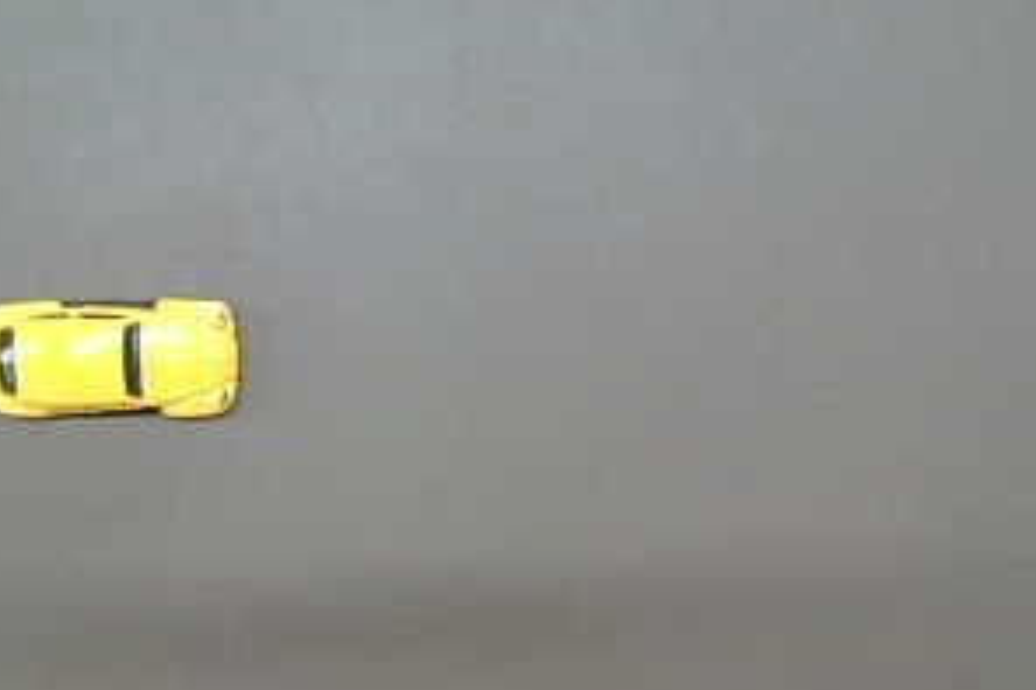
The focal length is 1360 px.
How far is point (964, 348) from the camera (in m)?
0.568
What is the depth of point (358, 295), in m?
0.558
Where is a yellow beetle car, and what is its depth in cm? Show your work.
Location: (36, 355)
Edge pixels: (99, 302), (99, 415)
Span in the image = 415 − 302 = 113 px
Actual span ≈ 4.4 cm
Distance from the camera = focal length × actual span / span in the image = 1360 × 4.4 / 113 = 53.0 cm
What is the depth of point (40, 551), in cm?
57.3
